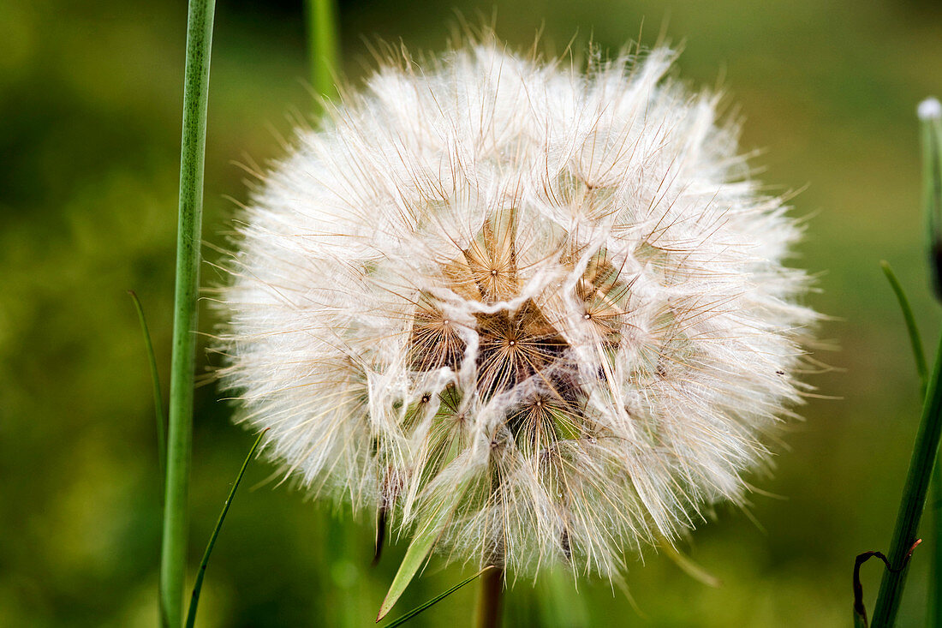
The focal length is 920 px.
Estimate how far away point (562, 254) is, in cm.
12.4
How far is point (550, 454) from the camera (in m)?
0.122
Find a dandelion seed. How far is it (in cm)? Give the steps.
Pixel: (517, 307)
Endpoints: (225, 288), (804, 335)
Apparent size = √((804 - 225)² + (335 - 288)²) = 581 px
Actual size ≈ 8.0 cm
Distance from the camera = focal length · actual size / apparent size = 920 · 8.0 / 581 = 12.7 cm
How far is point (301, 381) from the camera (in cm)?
12.8
